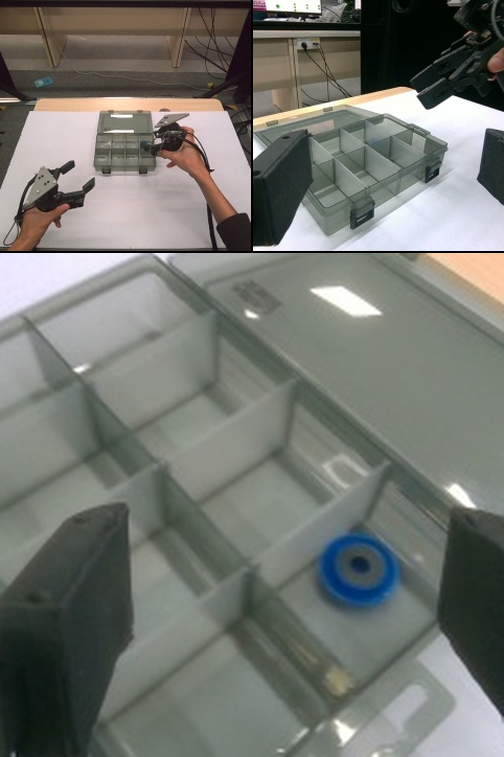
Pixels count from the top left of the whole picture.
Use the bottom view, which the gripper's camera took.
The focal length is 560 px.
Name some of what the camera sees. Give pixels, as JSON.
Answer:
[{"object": "small blue ring", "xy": [358, 573]}]

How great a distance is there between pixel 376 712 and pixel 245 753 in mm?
52

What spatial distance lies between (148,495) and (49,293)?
0.541ft

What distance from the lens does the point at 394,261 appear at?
1.016 ft

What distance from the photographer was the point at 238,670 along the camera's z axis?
194 mm

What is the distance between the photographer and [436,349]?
277mm

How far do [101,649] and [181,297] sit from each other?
0.673ft

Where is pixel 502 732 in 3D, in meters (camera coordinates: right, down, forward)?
(0.084, 0.077, 0.189)

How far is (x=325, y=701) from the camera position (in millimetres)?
188

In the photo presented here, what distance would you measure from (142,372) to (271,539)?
0.085 meters

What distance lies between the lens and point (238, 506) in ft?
0.750

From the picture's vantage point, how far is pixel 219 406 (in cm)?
25.6

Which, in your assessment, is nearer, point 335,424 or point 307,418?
point 335,424

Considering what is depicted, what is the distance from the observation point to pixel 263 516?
227mm

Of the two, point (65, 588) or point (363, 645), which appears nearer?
point (65, 588)

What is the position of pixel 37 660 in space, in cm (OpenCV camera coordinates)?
(-2.6, 1.9, 6.7)

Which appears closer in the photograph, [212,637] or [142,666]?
[142,666]

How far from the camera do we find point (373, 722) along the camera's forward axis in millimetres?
152
